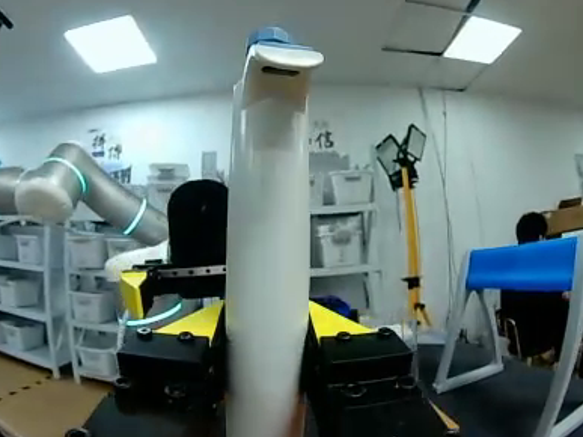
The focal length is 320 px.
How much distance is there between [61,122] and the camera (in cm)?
269.7

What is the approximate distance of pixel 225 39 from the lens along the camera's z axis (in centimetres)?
208.1

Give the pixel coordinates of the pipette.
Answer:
(268, 261)

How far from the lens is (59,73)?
206.0 centimetres

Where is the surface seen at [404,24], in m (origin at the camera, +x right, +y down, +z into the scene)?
(0.888, -1.429, 1.973)

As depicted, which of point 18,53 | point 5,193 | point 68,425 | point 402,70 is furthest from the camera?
point 402,70

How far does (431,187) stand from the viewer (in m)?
2.755

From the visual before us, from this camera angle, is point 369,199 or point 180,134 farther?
point 180,134

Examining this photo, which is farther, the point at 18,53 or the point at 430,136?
the point at 430,136

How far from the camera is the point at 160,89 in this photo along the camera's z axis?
8.747ft

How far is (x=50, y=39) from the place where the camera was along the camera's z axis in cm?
161.8

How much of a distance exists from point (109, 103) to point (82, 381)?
2.702 m

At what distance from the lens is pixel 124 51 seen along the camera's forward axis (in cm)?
197.4

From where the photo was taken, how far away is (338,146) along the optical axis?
2.785 meters

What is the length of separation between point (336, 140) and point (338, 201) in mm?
834

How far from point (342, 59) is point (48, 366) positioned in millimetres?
3676

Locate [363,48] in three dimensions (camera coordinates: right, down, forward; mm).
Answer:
(617, -1367, 2295)

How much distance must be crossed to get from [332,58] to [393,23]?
0.642m
